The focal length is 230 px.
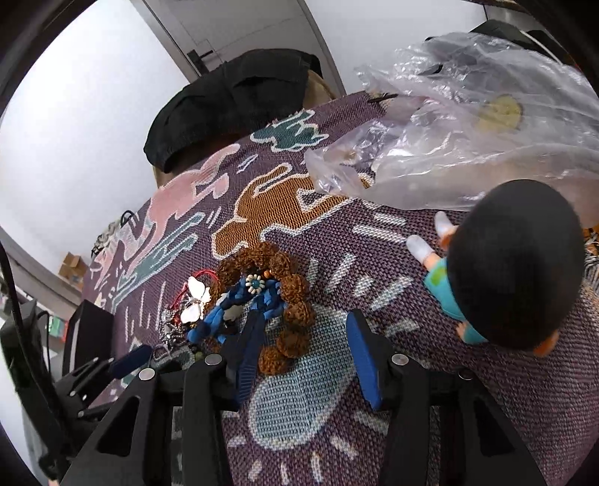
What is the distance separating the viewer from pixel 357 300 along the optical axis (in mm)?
143

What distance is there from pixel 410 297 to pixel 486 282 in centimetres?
7.6

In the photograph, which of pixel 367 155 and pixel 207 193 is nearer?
pixel 367 155

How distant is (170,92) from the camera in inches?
39.58

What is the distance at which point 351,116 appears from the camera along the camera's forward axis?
0.27 m

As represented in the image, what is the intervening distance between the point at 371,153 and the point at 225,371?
0.19 m

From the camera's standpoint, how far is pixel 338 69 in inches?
45.37

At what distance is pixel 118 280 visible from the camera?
0.32 m

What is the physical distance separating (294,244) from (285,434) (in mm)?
144

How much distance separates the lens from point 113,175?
1230 mm

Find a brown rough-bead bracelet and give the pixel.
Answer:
(295, 316)

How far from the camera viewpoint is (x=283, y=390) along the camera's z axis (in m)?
0.13

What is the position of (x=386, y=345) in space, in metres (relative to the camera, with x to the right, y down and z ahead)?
(0.034, 0.035, 0.083)

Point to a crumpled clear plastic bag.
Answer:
[468, 130]

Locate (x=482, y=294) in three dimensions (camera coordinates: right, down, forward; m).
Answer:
(0.059, 0.012, 0.059)

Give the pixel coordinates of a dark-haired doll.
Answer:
(513, 262)

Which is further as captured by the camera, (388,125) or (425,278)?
(388,125)

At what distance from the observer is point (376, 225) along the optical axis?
0.553ft

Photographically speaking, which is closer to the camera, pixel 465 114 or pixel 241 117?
pixel 465 114

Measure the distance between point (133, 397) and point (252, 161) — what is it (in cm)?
31.0
